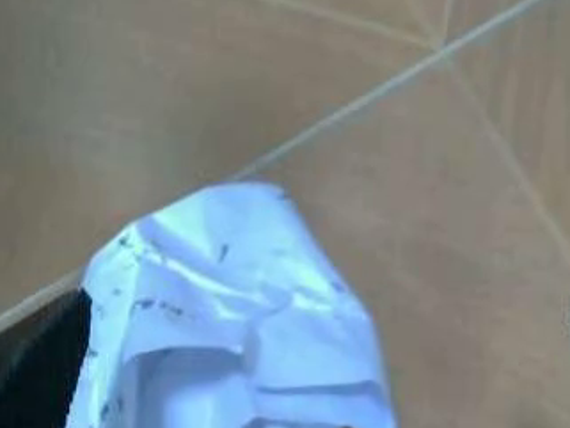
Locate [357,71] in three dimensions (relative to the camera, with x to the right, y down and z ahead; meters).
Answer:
(0.034, -0.050, 0.280)

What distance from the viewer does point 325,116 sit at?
272mm

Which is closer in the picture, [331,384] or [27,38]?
[331,384]

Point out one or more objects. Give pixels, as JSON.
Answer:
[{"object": "paper", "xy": [244, 402]}]

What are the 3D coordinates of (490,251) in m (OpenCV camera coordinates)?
(0.086, 0.012, 0.244)

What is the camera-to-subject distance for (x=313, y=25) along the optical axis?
11.47 inches

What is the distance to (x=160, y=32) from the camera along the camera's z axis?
0.966 ft

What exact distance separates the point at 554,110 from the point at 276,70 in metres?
0.128

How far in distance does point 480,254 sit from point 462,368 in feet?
0.127

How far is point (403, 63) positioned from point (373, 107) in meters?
0.024

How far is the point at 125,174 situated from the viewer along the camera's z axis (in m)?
0.265

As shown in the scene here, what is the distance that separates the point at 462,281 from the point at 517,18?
0.359 ft

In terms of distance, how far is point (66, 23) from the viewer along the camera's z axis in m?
0.299

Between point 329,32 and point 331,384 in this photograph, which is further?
point 329,32

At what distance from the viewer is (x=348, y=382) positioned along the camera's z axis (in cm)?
17.4

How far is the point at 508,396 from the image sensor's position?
221 millimetres

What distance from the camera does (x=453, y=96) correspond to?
27.3cm

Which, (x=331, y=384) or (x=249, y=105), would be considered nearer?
(x=331, y=384)
